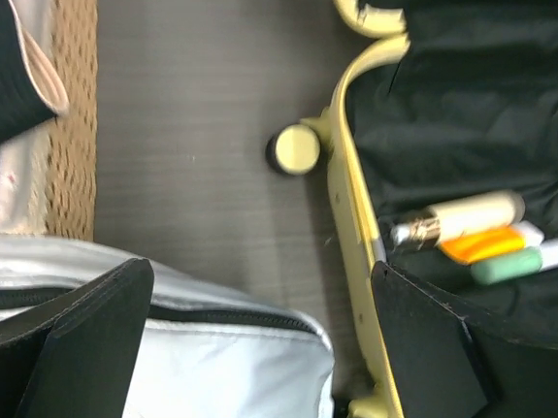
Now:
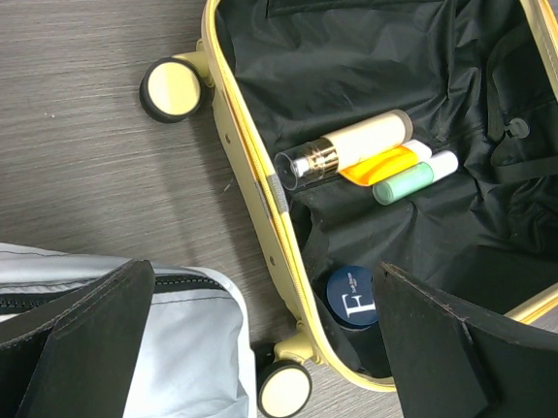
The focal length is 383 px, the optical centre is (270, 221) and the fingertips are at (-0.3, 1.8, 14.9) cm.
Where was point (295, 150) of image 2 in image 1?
[398, 216]
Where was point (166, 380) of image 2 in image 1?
[255, 406]
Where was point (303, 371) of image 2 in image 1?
out of view
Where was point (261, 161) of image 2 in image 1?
[368, 221]
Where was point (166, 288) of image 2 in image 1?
[270, 324]
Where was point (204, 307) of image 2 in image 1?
[300, 348]
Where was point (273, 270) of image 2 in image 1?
[360, 327]
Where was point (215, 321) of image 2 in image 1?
[308, 363]
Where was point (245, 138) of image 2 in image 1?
[355, 198]
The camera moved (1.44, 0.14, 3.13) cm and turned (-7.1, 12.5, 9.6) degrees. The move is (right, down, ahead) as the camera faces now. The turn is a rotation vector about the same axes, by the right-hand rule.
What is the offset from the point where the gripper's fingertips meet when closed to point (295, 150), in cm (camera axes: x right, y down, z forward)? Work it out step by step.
In image 1: (398, 216)
Lens distortion: small, but the point shifts too little to triangulate reliably
Depth by eye ~ 39.4 cm
Right of the camera = (x - centre x) * depth / focal length = (295 - 270) * 39.4 / 383 = 2.6 cm
Down from the camera = (y - centre y) * depth / focal length = (150 - 221) * 39.4 / 383 = -7.3 cm
Offset = (right, down, depth) - fingertips = (2.6, -7.3, 39.4) - (-0.3, 1.8, 14.9) = (2.9, -9.1, 24.5) cm
Between the fingers? no
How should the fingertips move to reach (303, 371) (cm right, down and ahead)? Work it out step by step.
In image 1: out of view, so can't triangulate
Depth by eye ~ 34.0 cm
Right of the camera ~ 2.9 cm
Down from the camera ~ 13.5 cm
Offset = (right, down, depth) - fingertips = (2.9, 13.5, 34.0) - (-0.3, 1.8, 14.9) = (3.2, 11.7, 19.1) cm
Between the fingers? no
